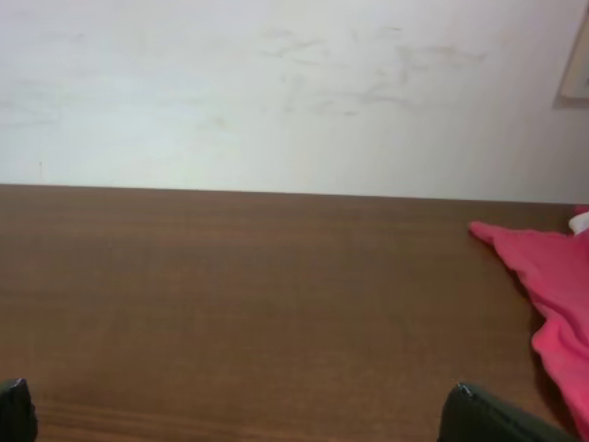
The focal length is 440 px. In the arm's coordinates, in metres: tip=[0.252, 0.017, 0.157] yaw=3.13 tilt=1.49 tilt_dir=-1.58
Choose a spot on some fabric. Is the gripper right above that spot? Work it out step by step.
Fabric: pixel (588, 335)
Spot straight below the gripper: below the image
Gap right in the image ≈ 0.277 m
Gap up in the image ≈ 0.203 m
Image right, in the arm's axes = (cos(yaw), sin(yaw)) = (cos(3.13), sin(3.13)) = (-1.000, 0.012)
Image up, in the arm's axes = (-sin(yaw), cos(yaw)) = (-0.012, -1.000)
Move = gap right × image right + gap up × image up = 0.277 × (-1.000, 0.012) + 0.203 × (-0.012, -1.000) = (-0.279, -0.200) m
New position = tip + move = (0.252, 0.017) + (-0.279, -0.200) = (-0.027, -0.183) m
Distance to move = √((-0.279)² + (-0.200)²) = 0.343 m
Lined up (within 0.02 m)? 0.343 ≥ 0.02, so no
